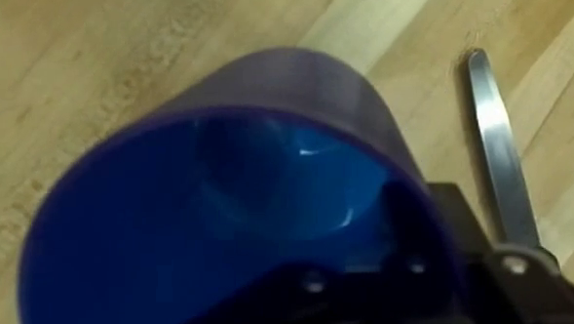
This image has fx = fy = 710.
What depth does the camera see the point at column 160, row 32 at? Spell it out.
Answer: twenty-one centimetres
What depth does the camera see the point at column 431, row 149 at? Spell it out.
Answer: twenty-six centimetres
What depth does the camera see the point at column 480, row 145 at? Spell it out.
Answer: twenty-seven centimetres
What depth does the camera see the point at column 104, row 28 at? Spell it out.
Answer: twenty-one centimetres
What depth does the camera see the point at column 560, row 293 at? Spell it out.
Answer: twelve centimetres
What depth does the camera see the point at column 180, row 72 at? Spell it out.
Answer: twenty-two centimetres
Estimate how far from the lens the point at column 339, row 25 is. Spell it out.
Answer: twenty-four centimetres
